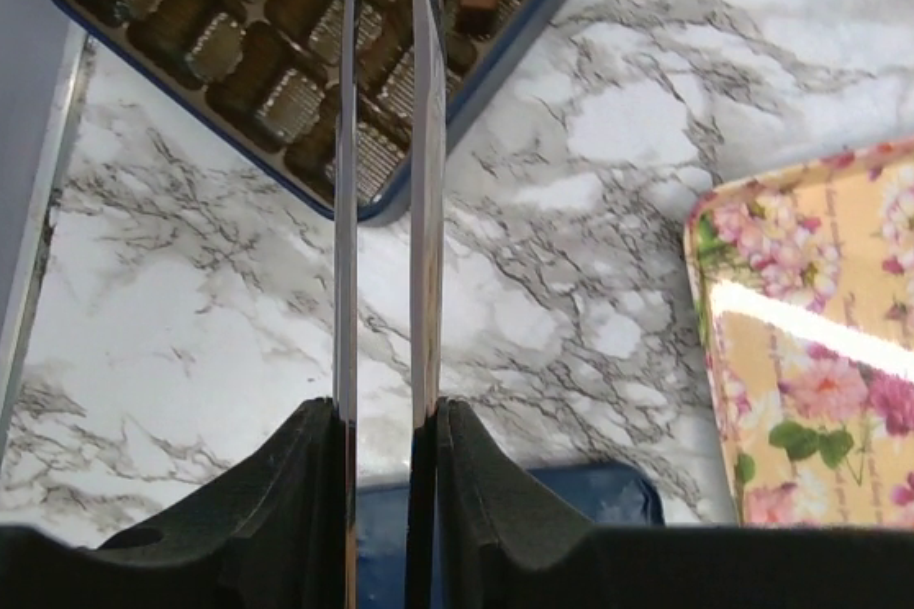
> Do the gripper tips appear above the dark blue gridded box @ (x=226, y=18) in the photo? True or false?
False.
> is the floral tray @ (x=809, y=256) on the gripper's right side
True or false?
True.
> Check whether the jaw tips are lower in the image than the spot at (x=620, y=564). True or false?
False.
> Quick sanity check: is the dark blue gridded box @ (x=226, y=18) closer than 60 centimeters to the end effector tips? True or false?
True.
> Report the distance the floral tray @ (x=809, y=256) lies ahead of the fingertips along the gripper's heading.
Something like 13.4 centimeters.
